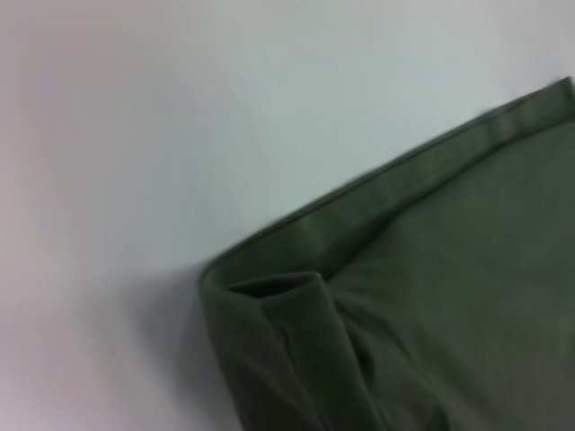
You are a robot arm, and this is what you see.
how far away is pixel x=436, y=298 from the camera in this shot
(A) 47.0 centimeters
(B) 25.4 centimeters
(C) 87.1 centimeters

B

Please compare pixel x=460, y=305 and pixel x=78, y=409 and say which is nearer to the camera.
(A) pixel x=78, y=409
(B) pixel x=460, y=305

A

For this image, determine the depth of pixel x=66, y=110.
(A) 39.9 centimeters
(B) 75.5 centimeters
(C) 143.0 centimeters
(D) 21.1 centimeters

D

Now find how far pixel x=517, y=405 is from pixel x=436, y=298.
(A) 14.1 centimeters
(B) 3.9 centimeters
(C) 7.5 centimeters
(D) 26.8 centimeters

C

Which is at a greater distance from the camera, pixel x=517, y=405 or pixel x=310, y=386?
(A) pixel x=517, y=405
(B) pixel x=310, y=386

A

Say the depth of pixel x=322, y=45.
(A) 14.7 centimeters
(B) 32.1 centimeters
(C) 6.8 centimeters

B

